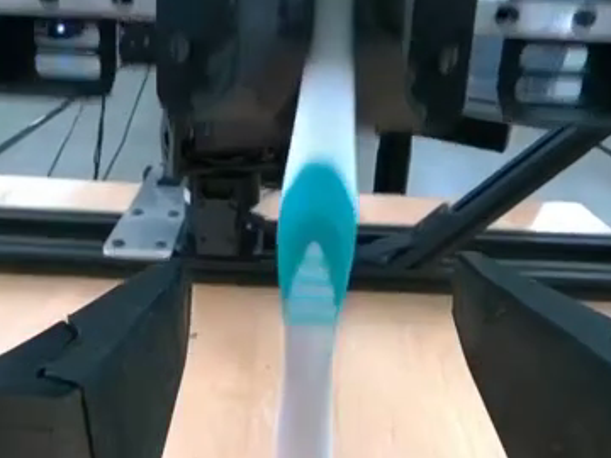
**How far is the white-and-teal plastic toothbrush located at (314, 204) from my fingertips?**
About 2.7cm

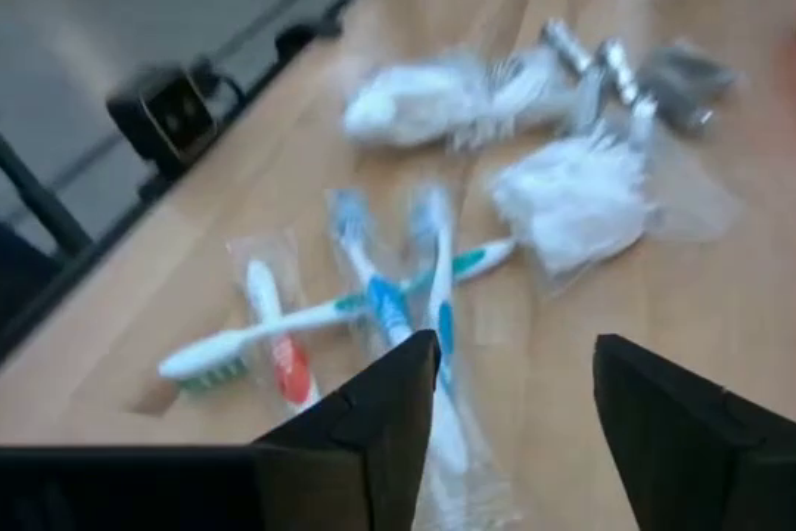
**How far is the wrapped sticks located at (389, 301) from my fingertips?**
About 10.1cm

